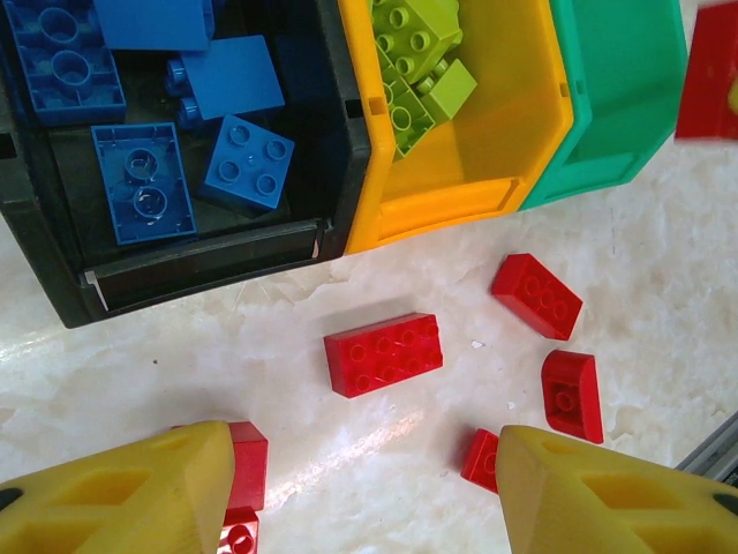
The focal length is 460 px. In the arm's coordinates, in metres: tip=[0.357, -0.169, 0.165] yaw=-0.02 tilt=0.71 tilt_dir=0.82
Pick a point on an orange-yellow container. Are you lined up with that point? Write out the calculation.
Orange-yellow container: pixel (477, 166)
Spot straight below the gripper: (214, 363)
Gap right in the image ~ 0.152 m
Gap up in the image ~ 0.115 m
Image right, in the arm's axes = (cos(yaw), sin(yaw)) = (cos(-0.02), sin(-0.02)) = (1.000, -0.020)
Image up, in the arm's axes = (-sin(yaw), cos(yaw)) = (0.020, 1.000)
Move = gap right * image right + gap up * image up = 0.152 * (1.000, -0.020) + 0.115 * (0.020, 1.000) = (0.154, 0.112) m
New position = tip + move = (0.357, -0.169) + (0.154, 0.112) = (0.511, -0.057) m
Length of the move = sqrt(0.154**2 + 0.112**2) = 0.190 m
Lined up (within 0.02 m)? 0.190 >= 0.02, so no
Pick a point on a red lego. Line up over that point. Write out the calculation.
Red lego: pixel (375, 357)
Spot straight below the gripper: (214, 363)
Gap right in the image ~ 0.080 m
Gap up in the image ~ 0.002 m
Image right, in the arm's axes = (cos(yaw), sin(yaw)) = (cos(-0.02), sin(-0.02)) = (1.000, -0.020)
Image up, in the arm's axes = (-sin(yaw), cos(yaw)) = (0.020, 1.000)
Move = gap right * image right + gap up * image up = 0.080 * (1.000, -0.020) + 0.002 * (0.020, 1.000) = (0.080, 0.000) m
New position = tip + move = (0.357, -0.169) + (0.080, 0.000) = (0.437, -0.169) m
Length of the move = sqrt(0.080**2 + 0.000**2) = 0.080 m
Lined up before moving (within 0.02 m)? 0.080 >= 0.02, so no
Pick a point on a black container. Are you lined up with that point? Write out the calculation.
Black container: pixel (96, 279)
Spot straight below the gripper: (214, 363)
Gap right in the image ~ -0.052 m
Gap up in the image ~ 0.038 m
Image right, in the arm's axes = (cos(yaw), sin(yaw)) = (cos(-0.02), sin(-0.02)) = (1.000, -0.020)
Image up, in the arm's axes = (-sin(yaw), cos(yaw)) = (0.020, 1.000)
Move = gap right * image right + gap up * image up = -0.052 * (1.000, -0.020) + 0.038 * (0.020, 1.000) = (-0.051, 0.039) m
New position = tip + move = (0.357, -0.169) + (-0.051, 0.039) = (0.306, -0.130) m
Length of the move = sqrt((-0.051)**2 + 0.039**2) = 0.064 m
Lined up (within 0.02 m)? 0.064 >= 0.02, so no
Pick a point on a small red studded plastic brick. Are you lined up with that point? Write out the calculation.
Small red studded plastic brick: pixel (570, 372)
Spot straight below the gripper: (214, 363)
Gap right in the image ~ 0.233 m
Gap up in the image ~ -0.017 m
Image right, in the arm's axes = (cos(yaw), sin(yaw)) = (cos(-0.02), sin(-0.02)) = (1.000, -0.020)
Image up, in the arm's axes = (-sin(yaw), cos(yaw)) = (0.020, 1.000)
Move = gap right * image right + gap up * image up = 0.233 * (1.000, -0.020) + (-0.017) * (0.020, 1.000) = (0.233, -0.022) m
New position = tip + move = (0.357, -0.169) + (0.233, -0.022) = (0.590, -0.191) m
Length of the move = sqrt(0.233**2 + (-0.022)**2) = 0.234 m
Lined up (within 0.02 m)? 0.234 >= 0.02, so no
